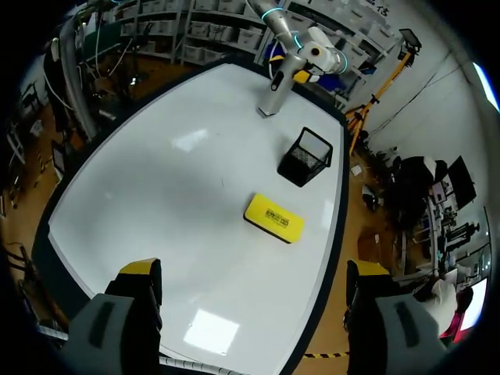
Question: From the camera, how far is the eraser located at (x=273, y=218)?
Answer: 28.6 cm

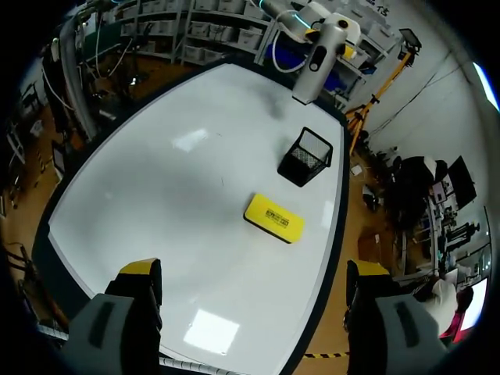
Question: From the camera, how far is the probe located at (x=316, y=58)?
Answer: 20.9 cm

